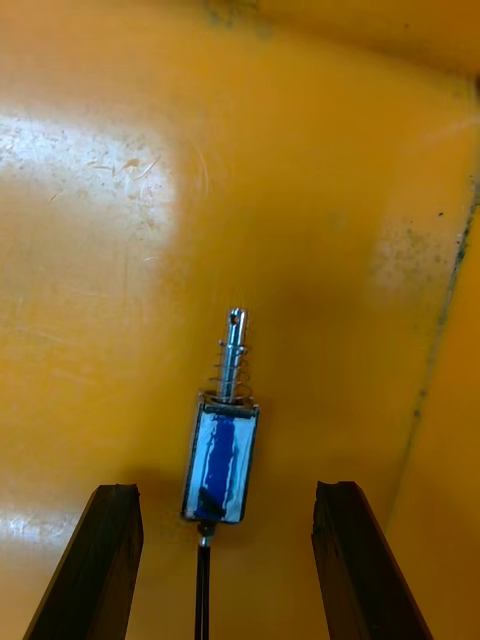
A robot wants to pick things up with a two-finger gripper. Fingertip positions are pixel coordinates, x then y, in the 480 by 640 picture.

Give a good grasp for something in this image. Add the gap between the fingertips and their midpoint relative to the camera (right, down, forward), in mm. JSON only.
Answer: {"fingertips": [[148, 431], [286, 448]], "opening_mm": 39, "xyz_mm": [-3, 36, 109]}

